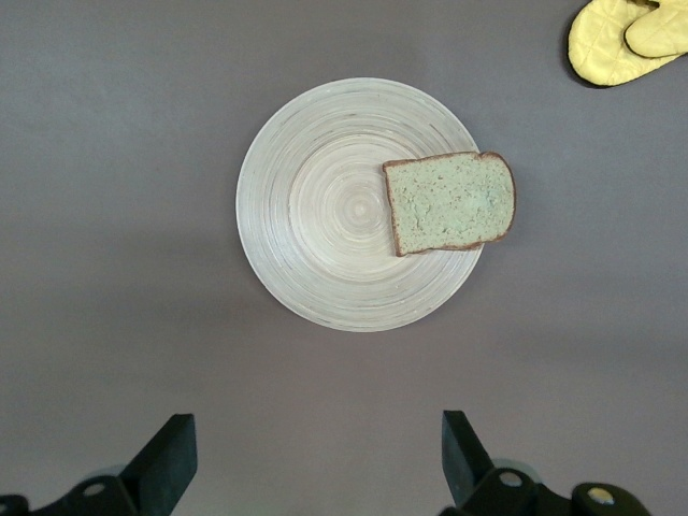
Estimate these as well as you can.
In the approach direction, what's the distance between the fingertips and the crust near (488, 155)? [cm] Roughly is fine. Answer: 31
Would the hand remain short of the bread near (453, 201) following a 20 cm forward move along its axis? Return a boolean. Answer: True
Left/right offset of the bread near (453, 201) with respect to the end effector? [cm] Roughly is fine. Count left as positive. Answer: -13
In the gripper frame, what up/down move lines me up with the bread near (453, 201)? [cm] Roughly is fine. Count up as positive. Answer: 10
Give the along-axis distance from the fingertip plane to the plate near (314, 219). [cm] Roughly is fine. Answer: 37
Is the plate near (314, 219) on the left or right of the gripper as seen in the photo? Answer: left
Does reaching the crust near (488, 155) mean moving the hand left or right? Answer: right
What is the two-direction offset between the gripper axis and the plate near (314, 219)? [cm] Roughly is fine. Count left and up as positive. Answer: [3, 8]
